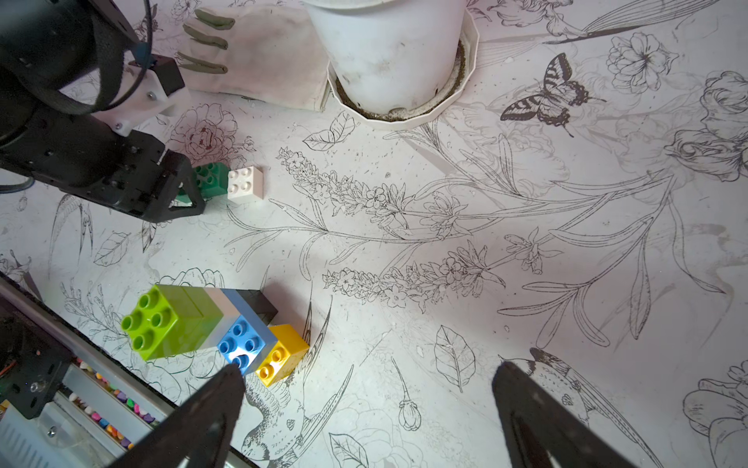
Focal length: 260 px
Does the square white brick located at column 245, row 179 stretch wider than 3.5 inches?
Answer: no
